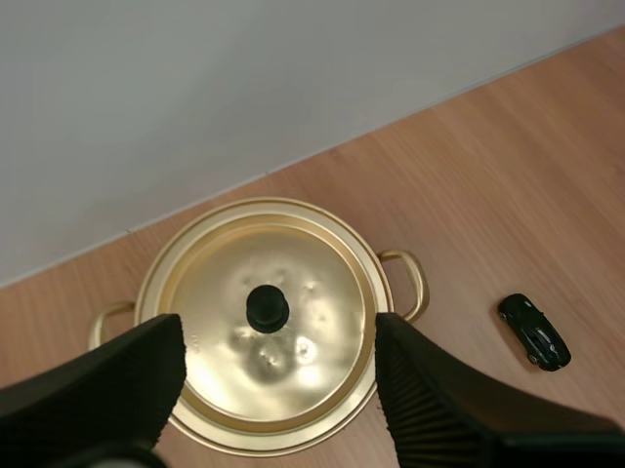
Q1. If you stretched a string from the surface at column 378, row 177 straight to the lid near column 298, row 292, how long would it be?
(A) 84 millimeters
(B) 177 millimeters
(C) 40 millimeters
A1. B

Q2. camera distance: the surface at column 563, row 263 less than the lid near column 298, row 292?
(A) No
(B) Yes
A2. A

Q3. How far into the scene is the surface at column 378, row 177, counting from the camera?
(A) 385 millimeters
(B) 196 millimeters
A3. A

